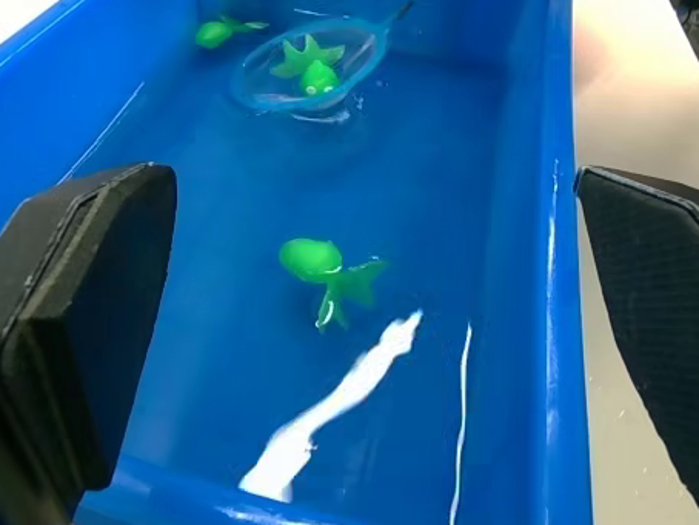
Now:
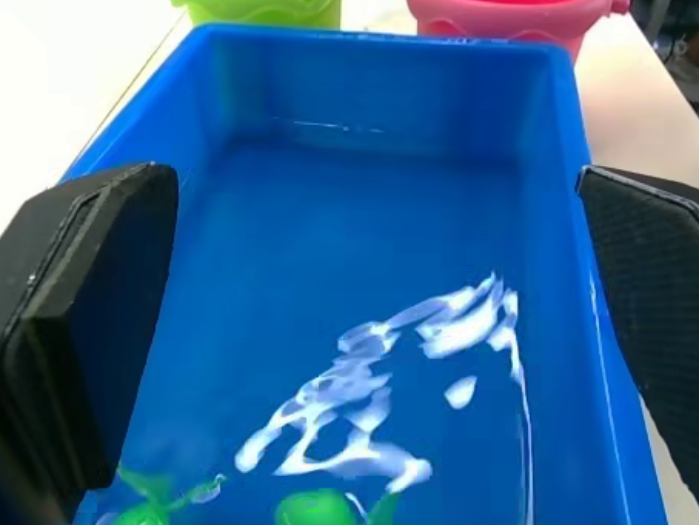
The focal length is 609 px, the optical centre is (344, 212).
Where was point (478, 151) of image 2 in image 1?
[468, 55]
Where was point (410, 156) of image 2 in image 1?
[400, 54]
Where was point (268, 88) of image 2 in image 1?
out of view
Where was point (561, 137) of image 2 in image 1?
[547, 28]
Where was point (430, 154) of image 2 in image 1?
[420, 54]
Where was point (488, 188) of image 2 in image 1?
[474, 91]
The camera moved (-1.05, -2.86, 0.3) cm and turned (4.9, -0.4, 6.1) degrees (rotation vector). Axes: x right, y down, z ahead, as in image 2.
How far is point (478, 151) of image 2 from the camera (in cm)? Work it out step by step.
Match in image 1: (468, 55)
Lens distortion: small
With the camera's turn undone = (468, 55) rotated by (-4.9, 0.4, -6.1) degrees = (456, 97)
Disparity in y = 97 - 151 = -54 px
Pixels from centre = 97 - 212 = -115 px
Depth = (focal length * move down - pixels from centre * move ahead) / disparity = (609 * (-2.86) - (-115) * 0.3) / (-54) = (-1741.74 - (-34.5)) / (-54) = -1707.24 / (-54) = 31.6 cm
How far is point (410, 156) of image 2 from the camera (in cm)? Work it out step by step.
Match in image 1: (400, 54)
Lens distortion: small
With the camera's turn undone = (400, 54) rotated by (-4.9, 0.4, -6.1) degrees = (389, 103)
Disparity in y = 103 - 156 = -53 px
Pixels from centre = 103 - 212 = -109 px
Depth = (focal length * move down - pixels from centre * move ahead) / disparity = (609 * (-2.86) - (-109) * 0.3) / (-53) = (-1741.74 - (-32.7)) / (-53) = -1709.04 / (-53) = 32.2 cm
